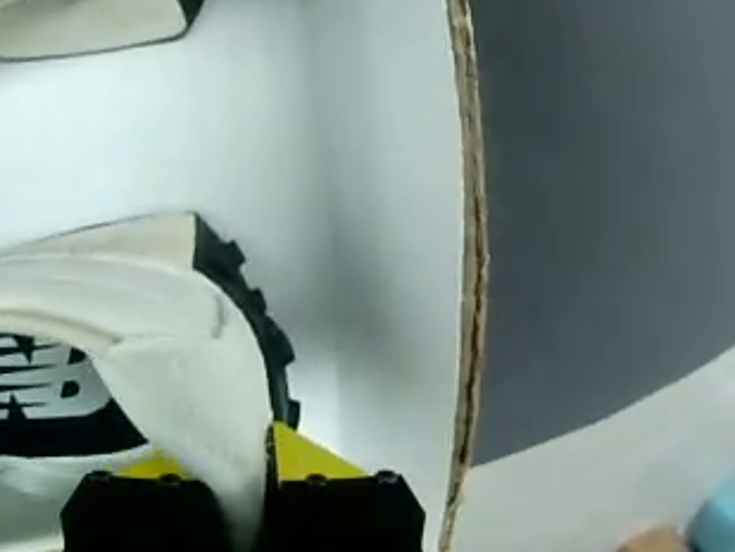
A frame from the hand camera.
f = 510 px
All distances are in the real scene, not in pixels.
distance between pixel [215, 358] and pixel [196, 229] - 74 millimeters
shallower of pixel [186, 251] and pixel [215, 358] - pixel [215, 358]
estimated depth of pixel [512, 434] - 262 millimeters
pixel [312, 255] distance to camera - 187 millimeters
pixel [434, 77] vs pixel [196, 229] closest - pixel [434, 77]
measured depth of pixel [669, 217] - 270 millimeters
Euclidean pixel [512, 434]–pixel [186, 251] - 202 millimeters
